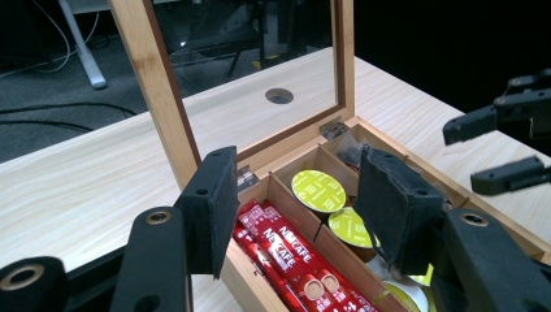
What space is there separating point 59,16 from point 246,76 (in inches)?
76.33

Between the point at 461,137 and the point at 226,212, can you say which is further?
the point at 461,137

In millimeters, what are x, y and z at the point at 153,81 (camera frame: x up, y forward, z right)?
(52, 194, -84)

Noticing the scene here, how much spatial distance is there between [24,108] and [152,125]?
4.582 ft

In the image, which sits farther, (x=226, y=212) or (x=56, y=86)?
(x=56, y=86)

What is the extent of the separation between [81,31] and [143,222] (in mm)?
2154

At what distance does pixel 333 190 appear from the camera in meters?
0.27

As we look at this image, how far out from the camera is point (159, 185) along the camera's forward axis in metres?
0.34

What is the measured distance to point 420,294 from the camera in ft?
0.74

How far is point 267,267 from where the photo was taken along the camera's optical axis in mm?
236

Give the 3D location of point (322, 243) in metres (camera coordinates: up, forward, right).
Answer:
(-0.077, 0.247, 0.042)

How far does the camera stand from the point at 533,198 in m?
0.38

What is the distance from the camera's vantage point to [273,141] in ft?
0.94

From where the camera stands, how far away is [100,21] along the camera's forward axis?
1.88 m

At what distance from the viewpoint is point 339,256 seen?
9.25 inches

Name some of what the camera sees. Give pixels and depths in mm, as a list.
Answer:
- sticks [293, 250]: 241 mm

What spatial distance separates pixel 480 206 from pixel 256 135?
226 mm
